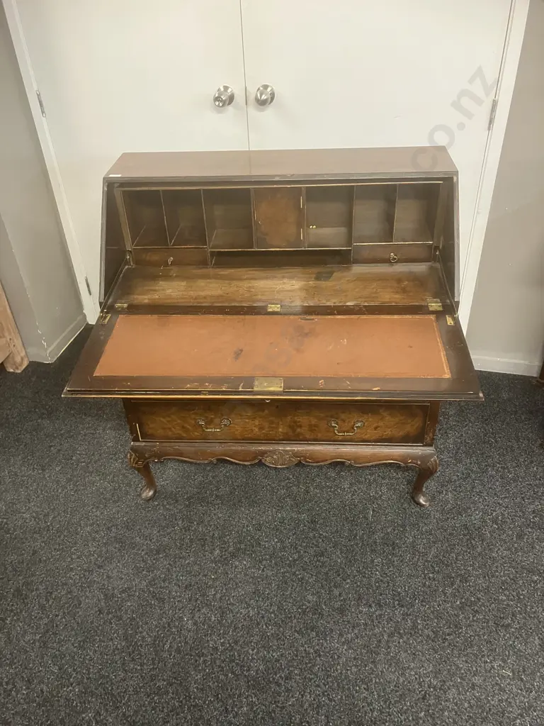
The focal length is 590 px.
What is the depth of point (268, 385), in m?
1.25
